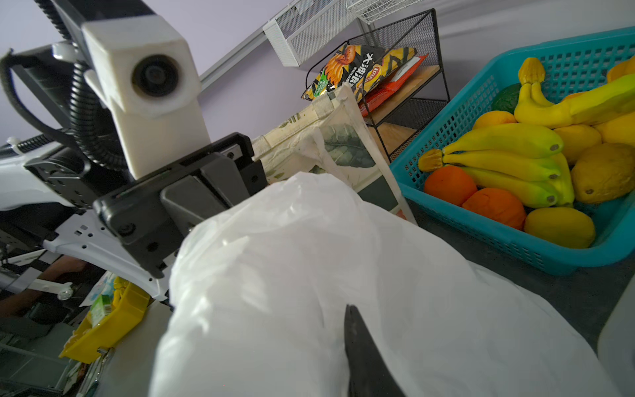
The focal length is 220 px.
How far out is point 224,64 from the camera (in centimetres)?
60.3

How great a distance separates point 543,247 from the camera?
198 mm

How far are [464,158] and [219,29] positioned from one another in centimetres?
65.3

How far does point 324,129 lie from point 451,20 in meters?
0.462

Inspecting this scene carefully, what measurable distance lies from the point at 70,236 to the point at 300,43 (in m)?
0.549

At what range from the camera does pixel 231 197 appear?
0.137 m

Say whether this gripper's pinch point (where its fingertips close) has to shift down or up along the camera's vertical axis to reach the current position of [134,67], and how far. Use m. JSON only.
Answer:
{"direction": "up", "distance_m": 0.098}

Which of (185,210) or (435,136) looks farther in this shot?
(435,136)

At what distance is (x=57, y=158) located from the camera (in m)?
0.191

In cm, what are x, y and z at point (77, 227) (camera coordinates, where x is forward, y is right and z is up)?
(35.9, -39.3, -5.5)

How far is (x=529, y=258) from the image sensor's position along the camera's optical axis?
0.853 ft

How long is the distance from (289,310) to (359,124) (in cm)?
24.9

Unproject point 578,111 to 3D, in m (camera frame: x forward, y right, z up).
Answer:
(0.283, 0.328, 0.094)

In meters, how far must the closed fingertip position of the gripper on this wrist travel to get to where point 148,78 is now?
0.123

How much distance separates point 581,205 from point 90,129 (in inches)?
19.39

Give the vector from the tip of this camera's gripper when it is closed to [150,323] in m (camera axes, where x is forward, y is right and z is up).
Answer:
(0.584, -0.518, -0.329)

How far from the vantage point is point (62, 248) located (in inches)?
13.50

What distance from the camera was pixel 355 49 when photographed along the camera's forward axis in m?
0.513

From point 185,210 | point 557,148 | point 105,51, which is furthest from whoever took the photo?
point 557,148

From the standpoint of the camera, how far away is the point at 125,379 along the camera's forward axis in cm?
57.0

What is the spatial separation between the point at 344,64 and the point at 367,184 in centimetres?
33.0

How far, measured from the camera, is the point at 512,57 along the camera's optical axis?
0.405m

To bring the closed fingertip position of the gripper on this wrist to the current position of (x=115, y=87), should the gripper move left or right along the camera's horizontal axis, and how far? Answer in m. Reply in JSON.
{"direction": "left", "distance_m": 0.083}

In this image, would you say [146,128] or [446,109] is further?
[446,109]

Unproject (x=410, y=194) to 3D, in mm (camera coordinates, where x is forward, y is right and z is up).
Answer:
(321, 130, -5)

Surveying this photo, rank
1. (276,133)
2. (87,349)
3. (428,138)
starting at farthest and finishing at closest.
(87,349), (276,133), (428,138)
